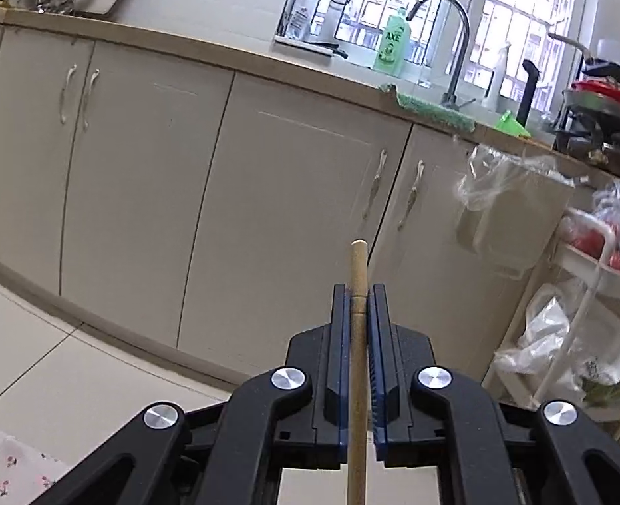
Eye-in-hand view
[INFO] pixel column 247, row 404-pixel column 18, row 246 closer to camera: pixel column 247, row 404
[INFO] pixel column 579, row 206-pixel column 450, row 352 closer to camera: pixel column 579, row 206
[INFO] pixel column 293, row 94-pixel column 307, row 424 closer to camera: pixel column 307, row 424
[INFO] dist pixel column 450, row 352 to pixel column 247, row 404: 89.1 cm
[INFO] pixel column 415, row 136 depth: 75.4 cm
